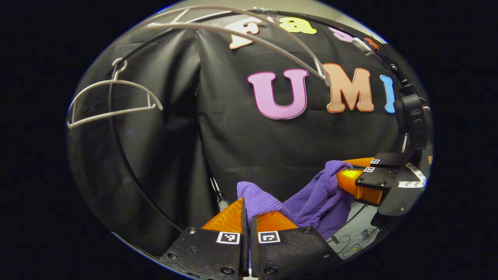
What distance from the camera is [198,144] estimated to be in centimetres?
66.8

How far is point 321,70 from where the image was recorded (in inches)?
5.87

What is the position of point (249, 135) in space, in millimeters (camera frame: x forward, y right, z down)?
(624, 1, -37)

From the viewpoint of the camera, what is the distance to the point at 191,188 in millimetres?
563

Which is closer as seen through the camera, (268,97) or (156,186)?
(156,186)

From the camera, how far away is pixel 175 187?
0.480 m

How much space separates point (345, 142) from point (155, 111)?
898 mm

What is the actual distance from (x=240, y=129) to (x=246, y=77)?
312 millimetres

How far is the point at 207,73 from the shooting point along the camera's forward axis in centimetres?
60.5

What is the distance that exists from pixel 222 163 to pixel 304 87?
621mm

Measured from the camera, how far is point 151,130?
0.396m

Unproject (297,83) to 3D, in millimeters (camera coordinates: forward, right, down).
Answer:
(481, 228, -308)

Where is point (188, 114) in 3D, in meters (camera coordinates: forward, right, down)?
(0.596, -0.319, -0.167)

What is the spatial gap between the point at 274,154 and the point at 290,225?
54.5cm

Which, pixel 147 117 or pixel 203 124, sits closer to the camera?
pixel 147 117

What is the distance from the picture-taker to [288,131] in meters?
0.567

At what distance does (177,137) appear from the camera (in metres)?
0.530

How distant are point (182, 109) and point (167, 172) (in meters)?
0.357

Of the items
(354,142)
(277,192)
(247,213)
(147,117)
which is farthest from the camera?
(277,192)

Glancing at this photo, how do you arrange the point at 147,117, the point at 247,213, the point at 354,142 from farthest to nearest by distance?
the point at 354,142 → the point at 147,117 → the point at 247,213

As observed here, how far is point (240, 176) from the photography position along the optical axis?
686 millimetres

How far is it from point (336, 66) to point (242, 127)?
0.602m
